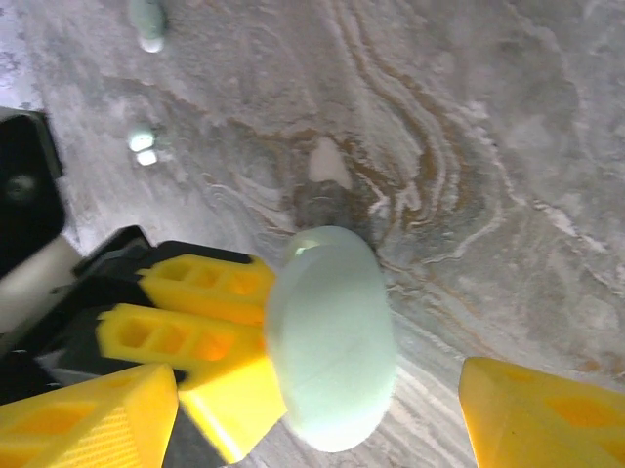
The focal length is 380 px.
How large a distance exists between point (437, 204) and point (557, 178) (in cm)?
3.2

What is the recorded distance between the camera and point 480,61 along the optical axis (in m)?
0.092

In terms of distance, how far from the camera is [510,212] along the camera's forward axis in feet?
0.318

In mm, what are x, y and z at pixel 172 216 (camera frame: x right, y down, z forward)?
(-99, -12, 268)

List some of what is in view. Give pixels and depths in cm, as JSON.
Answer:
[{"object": "case", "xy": [332, 336], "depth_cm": 10.4}, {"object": "earbuds", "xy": [143, 148], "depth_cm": 25.0}]

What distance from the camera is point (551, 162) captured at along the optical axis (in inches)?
3.43

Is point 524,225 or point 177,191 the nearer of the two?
point 524,225

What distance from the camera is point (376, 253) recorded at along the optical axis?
13.5cm

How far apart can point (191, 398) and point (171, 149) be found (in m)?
0.180

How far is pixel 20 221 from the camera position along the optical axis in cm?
11.4

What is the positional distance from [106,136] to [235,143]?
0.210 m

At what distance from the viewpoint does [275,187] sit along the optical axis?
0.552 ft

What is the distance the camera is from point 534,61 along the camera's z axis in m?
0.084

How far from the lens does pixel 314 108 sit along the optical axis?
13.7 centimetres

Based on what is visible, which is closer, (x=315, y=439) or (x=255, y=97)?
(x=315, y=439)

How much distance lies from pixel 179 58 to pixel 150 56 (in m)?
0.038

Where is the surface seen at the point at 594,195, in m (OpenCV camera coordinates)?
(0.061, -0.009, 0.083)

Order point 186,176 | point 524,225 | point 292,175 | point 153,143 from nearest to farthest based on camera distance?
point 524,225 → point 292,175 → point 186,176 → point 153,143
